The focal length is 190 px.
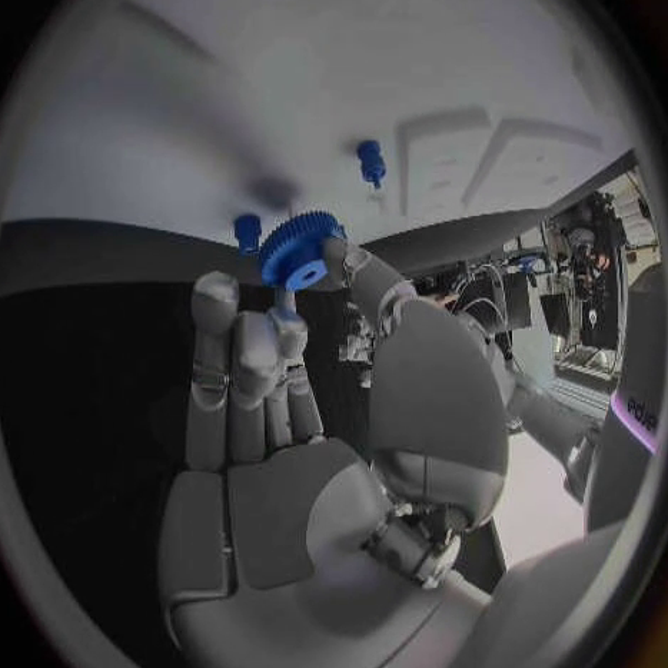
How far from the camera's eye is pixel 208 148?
2.46 inches

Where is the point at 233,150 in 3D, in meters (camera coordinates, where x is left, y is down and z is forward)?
(0.049, -0.073, 0.071)

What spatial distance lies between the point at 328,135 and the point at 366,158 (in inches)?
0.94

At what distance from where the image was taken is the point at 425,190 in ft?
0.443

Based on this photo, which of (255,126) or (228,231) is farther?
(228,231)

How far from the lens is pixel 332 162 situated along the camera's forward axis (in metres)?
0.100

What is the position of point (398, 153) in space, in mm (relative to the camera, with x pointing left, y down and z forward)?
(-42, -90, 97)

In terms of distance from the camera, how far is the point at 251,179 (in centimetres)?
9.5

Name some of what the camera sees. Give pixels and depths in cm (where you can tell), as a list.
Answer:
- small blue peg (245, 229): 12.7 cm
- blue gear (302, 252)

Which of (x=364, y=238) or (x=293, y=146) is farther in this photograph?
(x=364, y=238)

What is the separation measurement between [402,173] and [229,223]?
0.137 meters

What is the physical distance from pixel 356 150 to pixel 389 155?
0.074 ft

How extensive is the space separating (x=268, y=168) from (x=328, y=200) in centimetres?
6.2

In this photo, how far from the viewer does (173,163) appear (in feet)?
0.197

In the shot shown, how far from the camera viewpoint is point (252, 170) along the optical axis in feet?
0.292

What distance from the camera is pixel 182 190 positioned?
0.079m

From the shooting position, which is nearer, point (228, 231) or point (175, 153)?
point (175, 153)

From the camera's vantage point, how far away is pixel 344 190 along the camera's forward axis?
133mm
